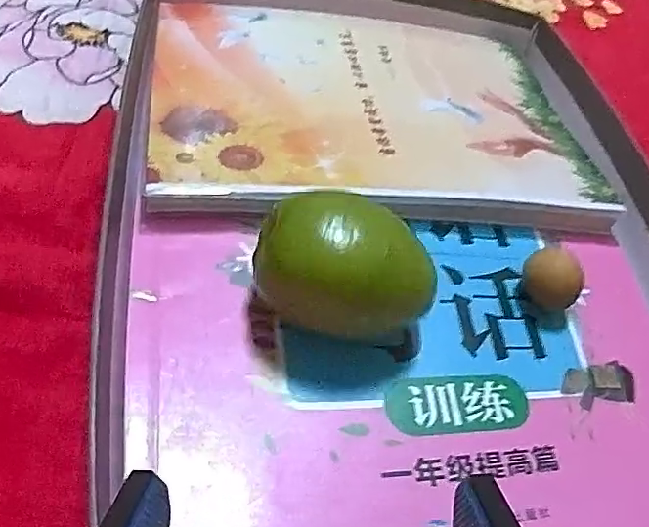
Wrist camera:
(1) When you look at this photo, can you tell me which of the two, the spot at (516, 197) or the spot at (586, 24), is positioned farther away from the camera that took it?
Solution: The spot at (586, 24)
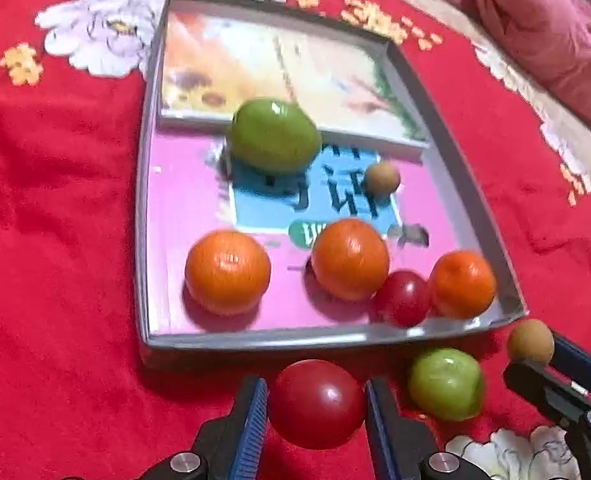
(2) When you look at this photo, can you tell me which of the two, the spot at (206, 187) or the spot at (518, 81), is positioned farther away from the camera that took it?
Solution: The spot at (518, 81)
